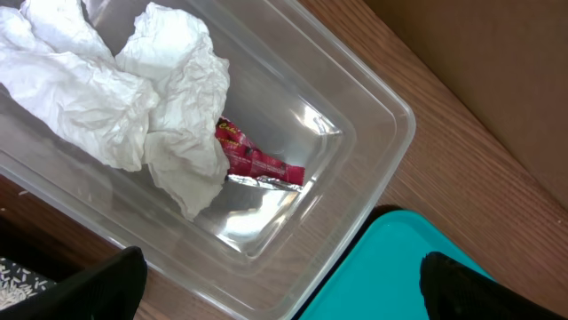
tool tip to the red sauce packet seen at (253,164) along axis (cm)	15.8
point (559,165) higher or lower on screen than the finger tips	higher
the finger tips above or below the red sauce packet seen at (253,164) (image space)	below
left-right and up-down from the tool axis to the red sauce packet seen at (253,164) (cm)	left by 2.7 and down by 4.3
